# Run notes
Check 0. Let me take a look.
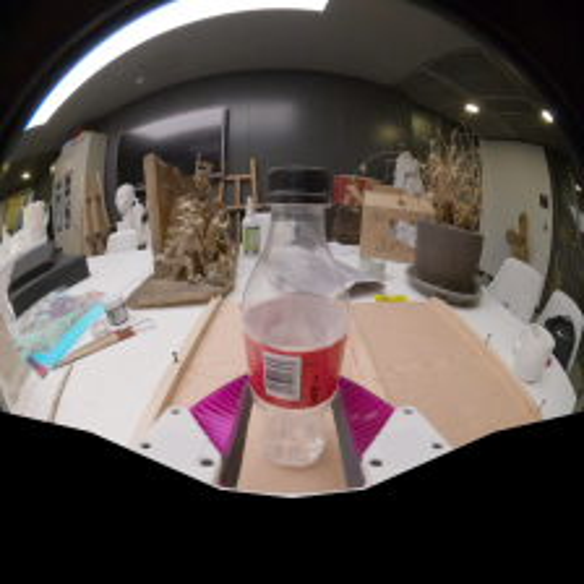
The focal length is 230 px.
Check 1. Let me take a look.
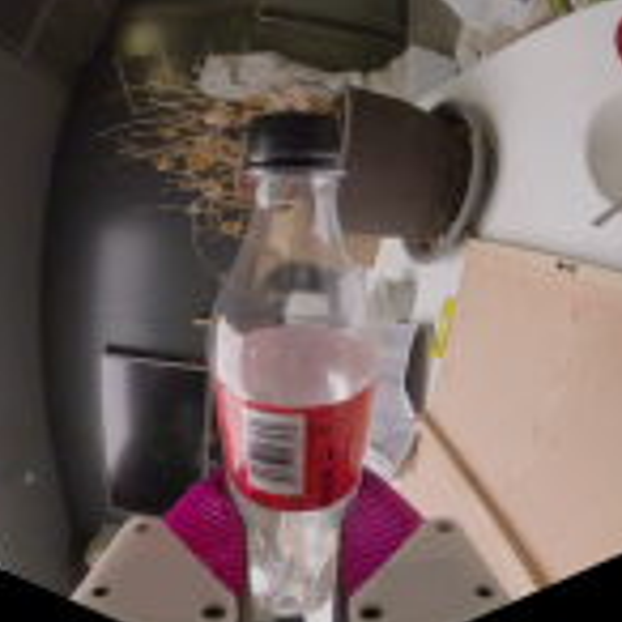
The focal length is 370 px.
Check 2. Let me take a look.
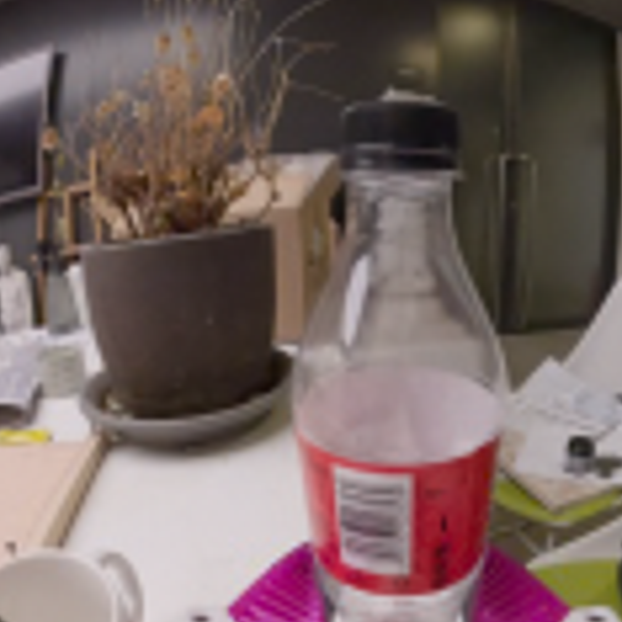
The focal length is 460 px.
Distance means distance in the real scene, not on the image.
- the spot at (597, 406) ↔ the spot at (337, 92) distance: 2172 millimeters
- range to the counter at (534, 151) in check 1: 339 millimeters
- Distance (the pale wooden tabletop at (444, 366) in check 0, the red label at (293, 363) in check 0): 332 millimeters
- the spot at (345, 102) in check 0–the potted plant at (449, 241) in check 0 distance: 2546 millimeters
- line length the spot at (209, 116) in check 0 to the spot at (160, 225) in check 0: 2199 millimeters
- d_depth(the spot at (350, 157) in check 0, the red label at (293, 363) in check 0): 2101 millimeters
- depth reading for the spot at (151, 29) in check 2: 2151 millimeters
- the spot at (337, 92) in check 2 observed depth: 2429 millimeters
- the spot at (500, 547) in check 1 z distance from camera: 284 millimeters
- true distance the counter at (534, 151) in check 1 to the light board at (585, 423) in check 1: 296 millimeters
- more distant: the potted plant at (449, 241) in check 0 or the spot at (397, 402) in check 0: the potted plant at (449, 241) in check 0
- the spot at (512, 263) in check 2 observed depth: 3104 millimeters
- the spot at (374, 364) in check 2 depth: 91 millimeters
